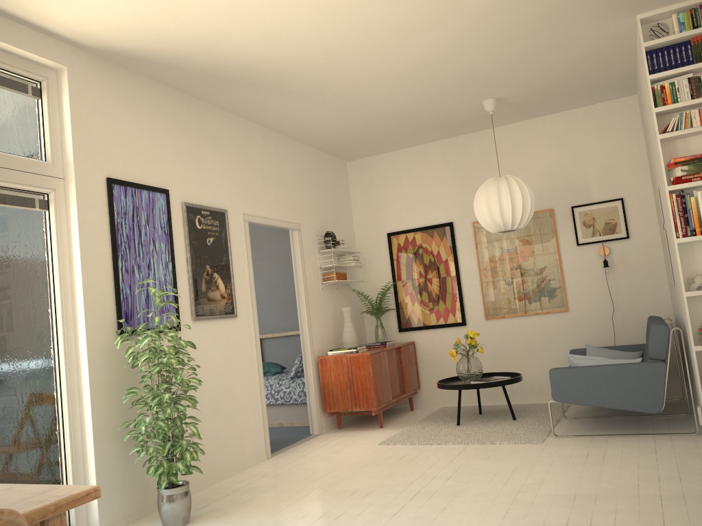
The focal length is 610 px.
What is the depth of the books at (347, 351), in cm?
588.3
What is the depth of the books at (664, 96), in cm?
419.0
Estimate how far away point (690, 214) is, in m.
4.081
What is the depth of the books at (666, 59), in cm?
420.1
